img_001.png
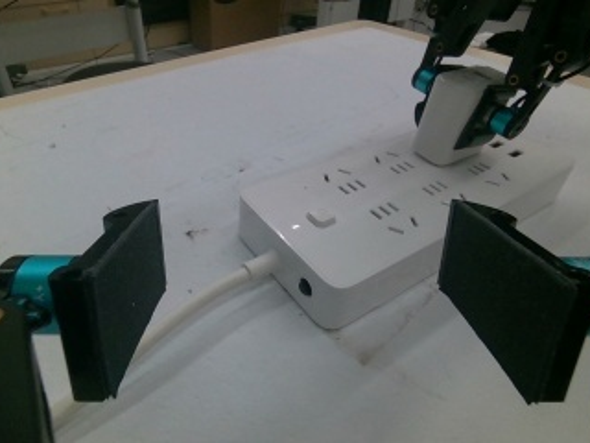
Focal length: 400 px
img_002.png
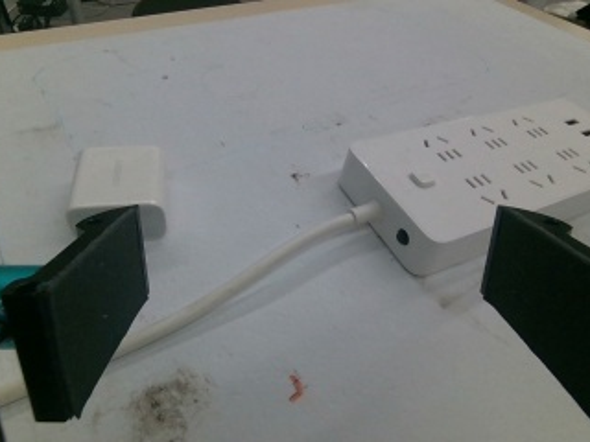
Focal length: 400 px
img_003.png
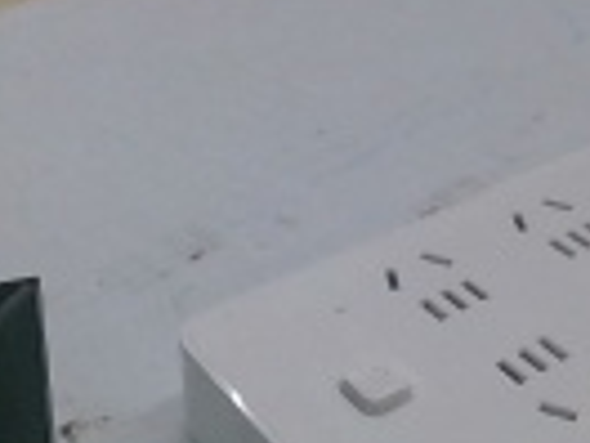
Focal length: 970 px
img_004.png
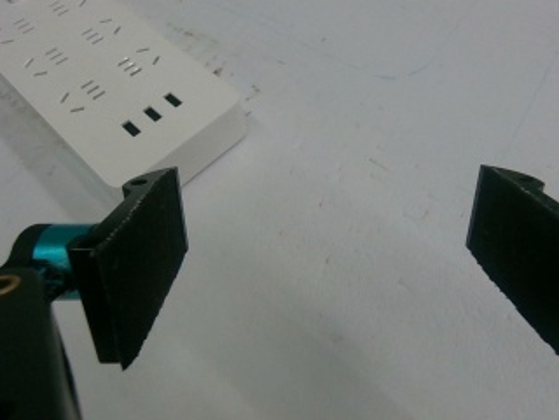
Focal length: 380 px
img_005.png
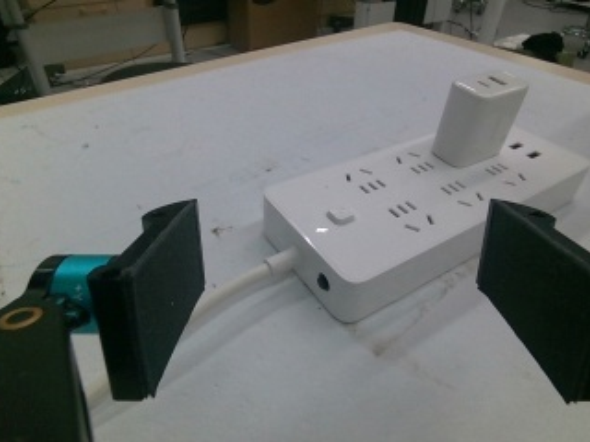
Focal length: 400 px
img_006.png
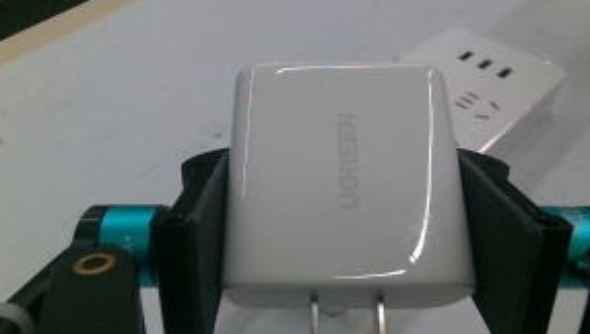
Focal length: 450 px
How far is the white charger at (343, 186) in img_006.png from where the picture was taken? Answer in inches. 4 inches
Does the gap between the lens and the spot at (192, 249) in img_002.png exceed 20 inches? no
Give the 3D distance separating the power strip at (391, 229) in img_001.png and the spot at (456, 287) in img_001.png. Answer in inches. 4 inches
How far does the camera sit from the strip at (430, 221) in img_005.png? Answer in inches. 8 inches
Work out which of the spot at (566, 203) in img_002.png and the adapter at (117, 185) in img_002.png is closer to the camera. the adapter at (117, 185) in img_002.png
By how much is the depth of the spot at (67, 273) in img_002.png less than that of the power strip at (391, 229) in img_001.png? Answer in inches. 5 inches
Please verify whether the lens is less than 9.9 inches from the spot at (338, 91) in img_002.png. no
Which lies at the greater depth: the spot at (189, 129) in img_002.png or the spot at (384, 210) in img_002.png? the spot at (189, 129) in img_002.png
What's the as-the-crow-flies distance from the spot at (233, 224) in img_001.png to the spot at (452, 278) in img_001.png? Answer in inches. 6 inches
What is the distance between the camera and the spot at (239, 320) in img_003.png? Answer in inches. 9 inches
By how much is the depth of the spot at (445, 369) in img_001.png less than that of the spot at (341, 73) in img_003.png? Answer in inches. 8 inches
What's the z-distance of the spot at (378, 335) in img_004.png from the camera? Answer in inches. 7 inches
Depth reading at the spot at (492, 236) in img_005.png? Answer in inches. 4 inches
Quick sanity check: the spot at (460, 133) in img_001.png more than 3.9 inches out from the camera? yes
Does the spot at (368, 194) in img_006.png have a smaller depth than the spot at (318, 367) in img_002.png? yes
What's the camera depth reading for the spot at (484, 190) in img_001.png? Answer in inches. 9 inches
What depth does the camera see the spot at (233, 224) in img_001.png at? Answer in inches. 10 inches
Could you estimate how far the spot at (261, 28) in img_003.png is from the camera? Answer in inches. 17 inches
